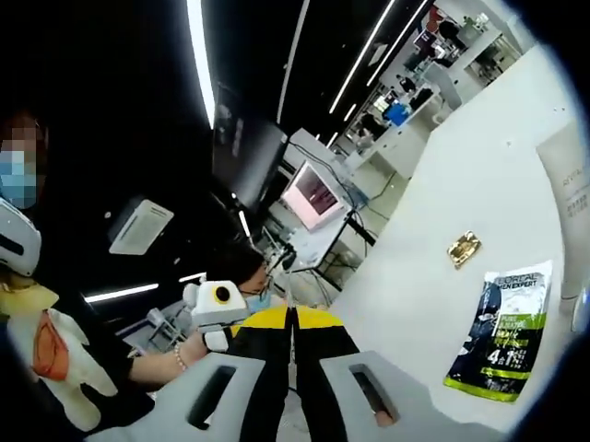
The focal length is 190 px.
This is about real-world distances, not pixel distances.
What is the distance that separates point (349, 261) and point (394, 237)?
1795 millimetres

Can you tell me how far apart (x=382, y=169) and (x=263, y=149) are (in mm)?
3479

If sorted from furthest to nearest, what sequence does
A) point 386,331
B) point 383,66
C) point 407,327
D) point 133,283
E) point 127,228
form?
point 383,66 → point 133,283 → point 127,228 → point 386,331 → point 407,327

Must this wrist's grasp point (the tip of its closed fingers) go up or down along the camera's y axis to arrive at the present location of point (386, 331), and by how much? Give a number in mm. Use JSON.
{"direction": "down", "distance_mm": 144}

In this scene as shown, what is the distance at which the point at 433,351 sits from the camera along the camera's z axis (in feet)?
0.551

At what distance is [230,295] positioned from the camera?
256 millimetres

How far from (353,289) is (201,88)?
83.78 inches

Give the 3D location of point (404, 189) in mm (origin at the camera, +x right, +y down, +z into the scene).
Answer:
(1734, -510, 2638)

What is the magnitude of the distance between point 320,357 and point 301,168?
0.728 m

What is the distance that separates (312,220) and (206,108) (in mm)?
1912

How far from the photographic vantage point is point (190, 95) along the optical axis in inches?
67.75

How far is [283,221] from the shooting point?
4848mm

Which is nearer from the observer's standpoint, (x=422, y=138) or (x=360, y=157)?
(x=422, y=138)

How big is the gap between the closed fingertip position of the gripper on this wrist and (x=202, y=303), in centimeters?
17.4

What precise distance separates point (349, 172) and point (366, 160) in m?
0.474

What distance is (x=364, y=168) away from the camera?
3.471m

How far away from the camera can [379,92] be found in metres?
4.310

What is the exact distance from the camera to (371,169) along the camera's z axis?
3467 millimetres

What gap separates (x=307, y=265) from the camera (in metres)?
0.638

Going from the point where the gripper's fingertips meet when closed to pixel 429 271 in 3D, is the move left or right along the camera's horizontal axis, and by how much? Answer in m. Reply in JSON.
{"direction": "right", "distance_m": 0.253}

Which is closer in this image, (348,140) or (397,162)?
(397,162)

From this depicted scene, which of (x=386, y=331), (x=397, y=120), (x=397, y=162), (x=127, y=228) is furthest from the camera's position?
(x=397, y=162)

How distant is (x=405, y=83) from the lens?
3652mm

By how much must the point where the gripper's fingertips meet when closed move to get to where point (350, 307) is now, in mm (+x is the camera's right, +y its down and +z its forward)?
(142, 165, 331)

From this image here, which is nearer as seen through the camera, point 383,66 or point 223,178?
point 223,178

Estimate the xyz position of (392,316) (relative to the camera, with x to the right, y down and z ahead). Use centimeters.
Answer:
(19.1, 17.9, 30.6)

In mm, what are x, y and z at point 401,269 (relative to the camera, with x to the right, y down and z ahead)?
(252, 109, 391)
